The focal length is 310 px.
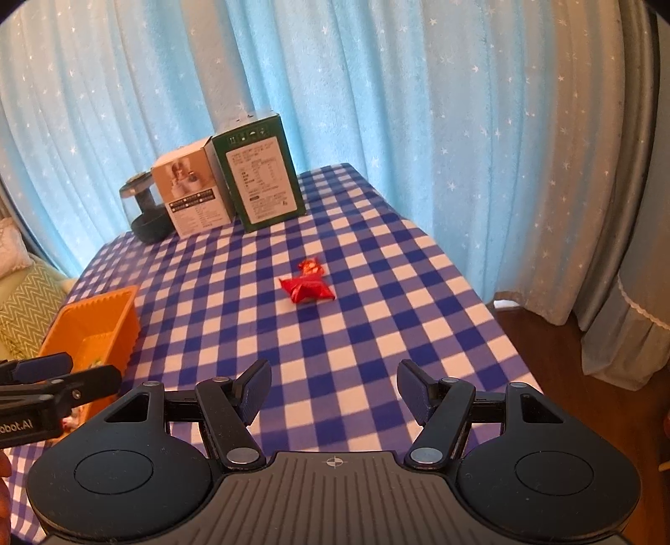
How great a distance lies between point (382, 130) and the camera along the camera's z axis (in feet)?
2.599

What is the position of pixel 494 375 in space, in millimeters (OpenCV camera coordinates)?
(162, 86, 280)

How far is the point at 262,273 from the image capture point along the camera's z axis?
48.6 centimetres

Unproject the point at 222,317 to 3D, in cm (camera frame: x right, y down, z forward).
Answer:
(-16.0, 4.0, 43.0)

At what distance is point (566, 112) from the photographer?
25.56 inches

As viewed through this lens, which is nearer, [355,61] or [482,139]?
[355,61]

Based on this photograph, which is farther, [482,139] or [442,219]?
[442,219]

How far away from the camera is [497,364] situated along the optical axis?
28.7 cm

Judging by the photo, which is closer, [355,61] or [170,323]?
[170,323]

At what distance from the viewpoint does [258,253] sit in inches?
20.77

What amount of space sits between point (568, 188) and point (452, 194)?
1.467 feet

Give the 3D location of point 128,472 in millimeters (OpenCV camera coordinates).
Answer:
(-41, 36, 44)

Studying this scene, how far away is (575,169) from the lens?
2.429ft

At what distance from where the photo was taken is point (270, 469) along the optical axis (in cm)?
5.3

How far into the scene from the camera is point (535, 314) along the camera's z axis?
3.944 feet

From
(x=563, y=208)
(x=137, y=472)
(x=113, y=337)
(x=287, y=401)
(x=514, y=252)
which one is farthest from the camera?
(x=514, y=252)

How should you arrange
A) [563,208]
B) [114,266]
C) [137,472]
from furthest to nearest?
[563,208] > [114,266] > [137,472]

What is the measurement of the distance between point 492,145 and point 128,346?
97.0 cm

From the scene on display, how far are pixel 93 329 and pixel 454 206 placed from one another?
97.8 cm

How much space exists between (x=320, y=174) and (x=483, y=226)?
0.533 metres

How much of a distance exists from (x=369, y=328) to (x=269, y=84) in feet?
2.446

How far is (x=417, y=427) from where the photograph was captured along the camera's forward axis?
0.262m

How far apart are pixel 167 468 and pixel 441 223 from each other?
3.266ft
